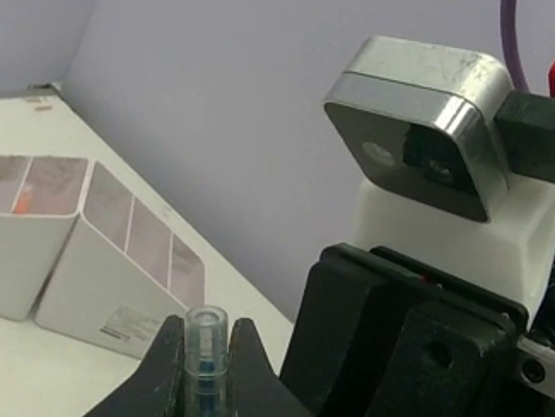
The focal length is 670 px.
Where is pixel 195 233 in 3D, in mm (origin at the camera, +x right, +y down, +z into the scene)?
(-106, 32, 852)

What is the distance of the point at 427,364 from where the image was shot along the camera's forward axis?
161 mm

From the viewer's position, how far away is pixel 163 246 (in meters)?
0.628

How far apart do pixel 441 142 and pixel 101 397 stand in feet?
0.315

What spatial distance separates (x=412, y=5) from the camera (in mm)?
731

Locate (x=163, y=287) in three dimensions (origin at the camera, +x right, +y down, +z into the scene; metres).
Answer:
(-0.101, 0.070, 0.578)

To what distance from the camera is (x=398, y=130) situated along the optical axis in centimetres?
16.1

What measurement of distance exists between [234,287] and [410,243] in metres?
0.624

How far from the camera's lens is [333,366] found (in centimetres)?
18.0

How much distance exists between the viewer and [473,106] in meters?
0.151

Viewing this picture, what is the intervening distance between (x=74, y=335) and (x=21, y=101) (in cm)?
40.5

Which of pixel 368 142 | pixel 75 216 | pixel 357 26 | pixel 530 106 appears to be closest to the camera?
pixel 530 106

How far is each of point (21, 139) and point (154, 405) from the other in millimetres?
786

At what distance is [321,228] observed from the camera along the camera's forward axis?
32.36 inches

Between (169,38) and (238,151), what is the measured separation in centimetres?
17.8

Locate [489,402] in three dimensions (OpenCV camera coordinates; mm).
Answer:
(53, 48, 165)

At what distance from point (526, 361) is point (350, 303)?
0.151ft

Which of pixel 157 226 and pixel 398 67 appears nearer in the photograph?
pixel 398 67

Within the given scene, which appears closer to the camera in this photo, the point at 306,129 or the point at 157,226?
the point at 157,226

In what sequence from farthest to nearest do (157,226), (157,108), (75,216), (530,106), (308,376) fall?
(157,108) → (157,226) → (75,216) → (530,106) → (308,376)

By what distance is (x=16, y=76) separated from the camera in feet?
2.997

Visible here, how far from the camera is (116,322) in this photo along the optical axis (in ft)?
1.960

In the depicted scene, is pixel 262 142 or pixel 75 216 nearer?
pixel 75 216
